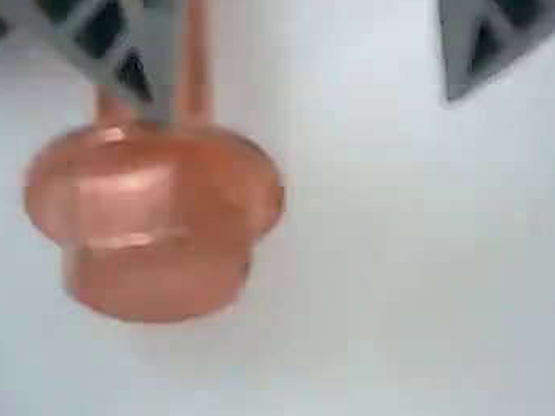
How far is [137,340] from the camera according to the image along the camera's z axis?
0.17 m

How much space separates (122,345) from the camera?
6.49 inches

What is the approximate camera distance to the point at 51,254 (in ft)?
0.51

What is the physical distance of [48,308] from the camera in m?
0.16

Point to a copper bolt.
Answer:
(157, 220)

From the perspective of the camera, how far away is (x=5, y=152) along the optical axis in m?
0.15

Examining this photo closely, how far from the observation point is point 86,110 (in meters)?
0.15
